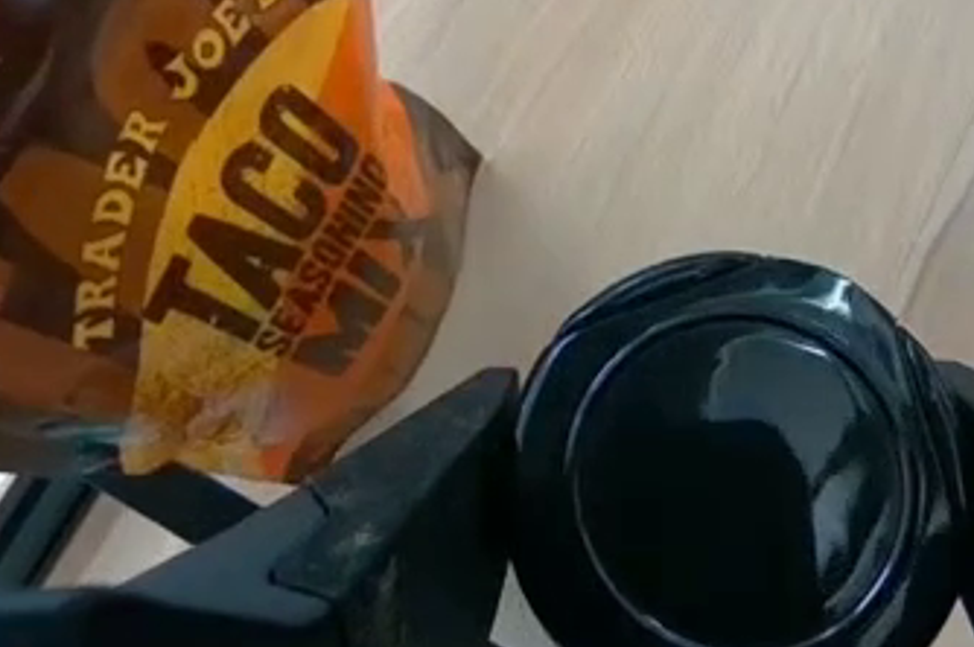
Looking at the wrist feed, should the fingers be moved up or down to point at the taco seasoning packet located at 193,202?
up
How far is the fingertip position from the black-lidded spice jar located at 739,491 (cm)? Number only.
2.2
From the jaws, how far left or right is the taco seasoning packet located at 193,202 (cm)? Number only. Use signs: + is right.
-6.2
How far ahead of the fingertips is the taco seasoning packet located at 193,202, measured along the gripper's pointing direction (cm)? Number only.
1.1
